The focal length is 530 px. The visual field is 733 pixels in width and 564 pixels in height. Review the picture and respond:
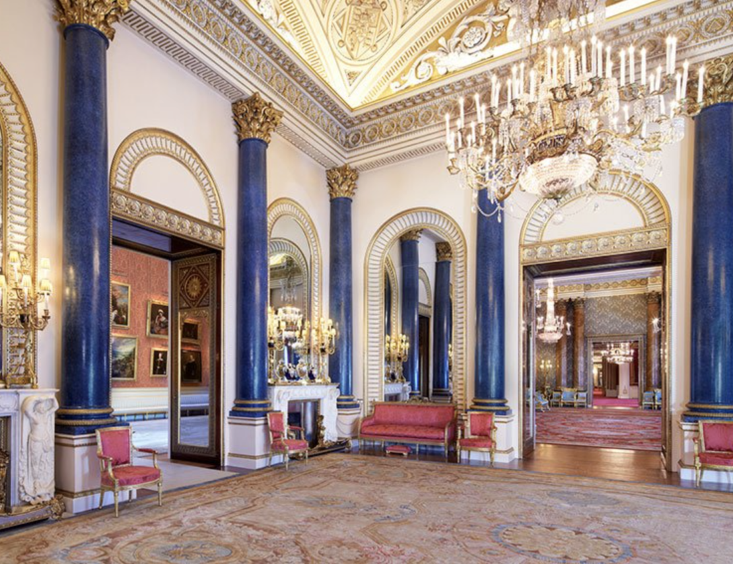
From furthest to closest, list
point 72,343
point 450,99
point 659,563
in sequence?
1. point 450,99
2. point 72,343
3. point 659,563

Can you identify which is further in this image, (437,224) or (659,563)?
(437,224)

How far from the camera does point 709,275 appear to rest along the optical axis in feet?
23.5

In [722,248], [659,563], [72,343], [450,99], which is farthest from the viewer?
[450,99]

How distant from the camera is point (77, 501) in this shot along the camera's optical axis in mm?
5164

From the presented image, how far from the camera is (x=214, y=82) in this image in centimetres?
776

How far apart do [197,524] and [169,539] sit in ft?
1.38

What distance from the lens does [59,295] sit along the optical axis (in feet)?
17.8

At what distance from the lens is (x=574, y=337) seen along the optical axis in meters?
21.3

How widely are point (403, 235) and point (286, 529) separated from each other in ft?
31.1

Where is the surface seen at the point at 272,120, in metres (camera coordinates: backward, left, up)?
(-8.41, 1.49, 2.55)

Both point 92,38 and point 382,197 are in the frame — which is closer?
point 92,38

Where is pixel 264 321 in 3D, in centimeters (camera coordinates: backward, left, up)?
(-812, 156, -61)

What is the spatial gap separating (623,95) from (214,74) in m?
5.34

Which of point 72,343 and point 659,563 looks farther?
point 72,343

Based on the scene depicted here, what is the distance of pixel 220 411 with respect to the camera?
778 cm

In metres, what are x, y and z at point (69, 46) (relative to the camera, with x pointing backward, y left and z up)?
(-5.59, 3.13, 2.48)

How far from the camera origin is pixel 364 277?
10711mm

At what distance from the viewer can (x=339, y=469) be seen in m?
7.48

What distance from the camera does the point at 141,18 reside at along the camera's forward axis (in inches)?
253

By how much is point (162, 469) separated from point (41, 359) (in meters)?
2.83

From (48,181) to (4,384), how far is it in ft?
6.80

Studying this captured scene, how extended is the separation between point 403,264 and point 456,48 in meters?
5.50
